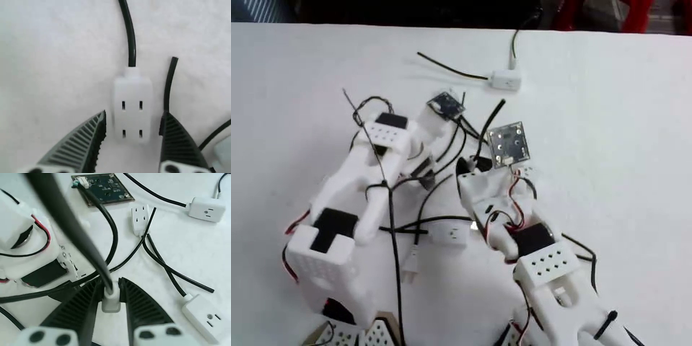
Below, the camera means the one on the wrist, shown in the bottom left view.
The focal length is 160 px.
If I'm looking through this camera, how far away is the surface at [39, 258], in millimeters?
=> around 131 millimeters
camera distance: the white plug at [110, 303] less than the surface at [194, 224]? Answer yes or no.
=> yes
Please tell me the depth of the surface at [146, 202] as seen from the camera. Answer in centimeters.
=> around 30.6 centimeters
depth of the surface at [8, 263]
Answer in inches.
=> around 4.8 inches
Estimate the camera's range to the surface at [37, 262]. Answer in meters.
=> around 0.132 meters
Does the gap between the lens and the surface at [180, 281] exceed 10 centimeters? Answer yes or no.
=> yes
